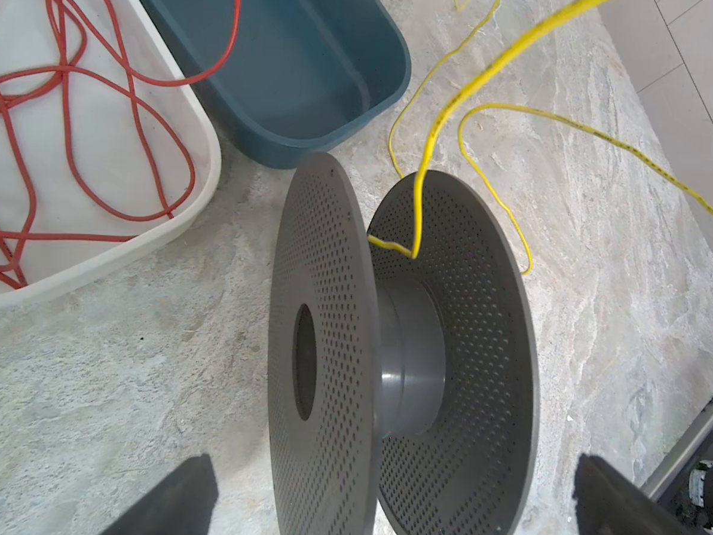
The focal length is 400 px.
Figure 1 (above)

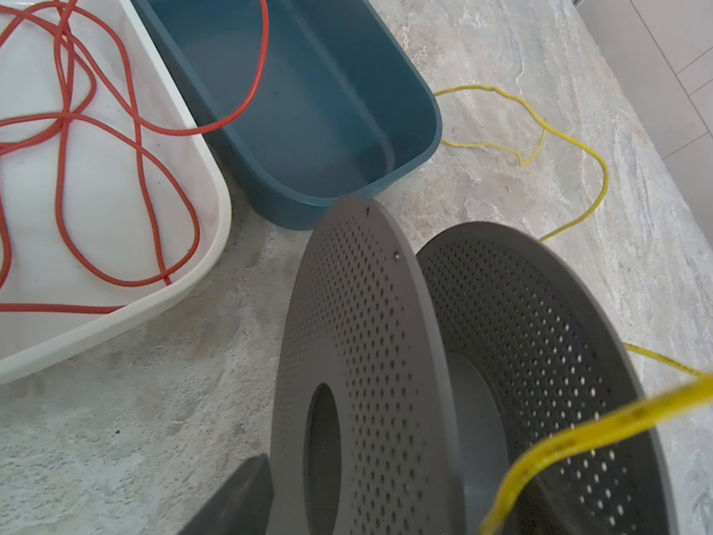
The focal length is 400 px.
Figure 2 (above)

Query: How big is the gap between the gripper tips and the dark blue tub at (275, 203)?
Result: 18.8 cm
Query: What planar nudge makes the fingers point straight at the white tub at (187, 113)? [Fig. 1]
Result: left: 13.0 cm, then up: 4.4 cm
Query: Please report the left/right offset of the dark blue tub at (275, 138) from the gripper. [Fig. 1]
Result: left: 7.6 cm
